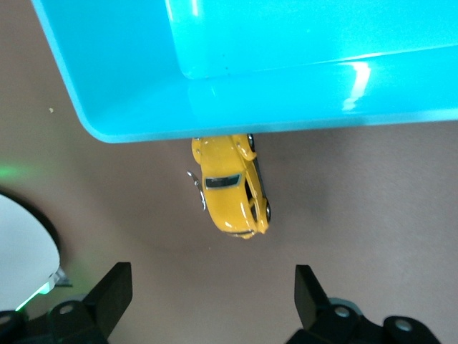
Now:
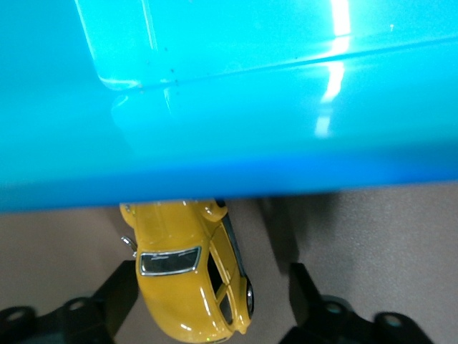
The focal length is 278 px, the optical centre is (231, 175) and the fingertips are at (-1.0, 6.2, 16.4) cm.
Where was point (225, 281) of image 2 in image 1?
[253, 196]
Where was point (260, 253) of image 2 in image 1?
[275, 183]
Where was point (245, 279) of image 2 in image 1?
[265, 199]
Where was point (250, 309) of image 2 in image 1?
[268, 218]
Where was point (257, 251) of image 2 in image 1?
[274, 182]
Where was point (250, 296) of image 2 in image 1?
[268, 211]
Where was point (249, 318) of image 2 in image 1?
[267, 223]
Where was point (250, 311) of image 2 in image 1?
[268, 219]
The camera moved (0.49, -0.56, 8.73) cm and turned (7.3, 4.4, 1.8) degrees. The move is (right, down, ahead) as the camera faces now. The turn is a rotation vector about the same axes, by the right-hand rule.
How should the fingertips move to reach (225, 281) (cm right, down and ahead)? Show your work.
In image 1: (253, 196)
Lens distortion: small
Corrected for the turn = (253, 196) rotated by (-7.3, -4.4, -1.8) degrees = (233, 232)
Parallax in y = 232 - 281 = -49 px
Pixels from centre = 232 - 175 = 57 px
Depth = (focal length * move down - pixels from centre * move ahead) / parallax = (278 * (-0.56) - 57 * 8.73) / (-49) = (-155.68 - 497.61) / (-49) = -653.29 / (-49) = 13.3 cm
Right of the camera = (x - centre x) * depth / focal length = (225 - 231) * 13.3 / 278 = -0.3 cm
Down from the camera = (y - centre y) * depth / focal length = (281 - 175) * 13.3 / 278 = 5.1 cm
Offset = (right, down, depth) - fingertips = (-0.3, 5.1, 13.3) - (-1.0, 6.2, 16.4) = (0.7, -1.1, -3.1) cm
Would the fingertips close on that exact spot? maybe
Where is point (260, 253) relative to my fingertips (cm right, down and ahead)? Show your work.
In image 1: (275, 183)
Lens distortion: small
Corrected for the turn = (275, 183) rotated by (-7.3, -4.4, -1.8) degrees = (254, 217)
Parallax in y = 217 - 253 = -36 px
Pixels from centre = 217 - 175 = 42 px
Depth = (focal length * move down - pixels from centre * move ahead) / parallax = (278 * (-0.56) - 42 * 8.73) / (-36) = (-155.68 - 366.66) / (-36) = -522.34 / (-36) = 14.5 cm
Right of the camera = (x - centre x) * depth / focal length = (260 - 231) * 14.5 / 278 = 1.5 cm
Down from the camera = (y - centre y) * depth / focal length = (253 - 175) * 14.5 / 278 = 4.1 cm
Offset = (right, down, depth) - fingertips = (1.5, 4.1, 14.5) - (-1.0, 6.2, 16.4) = (2.5, -2.1, -1.9) cm
Would the fingertips close on that exact spot? no
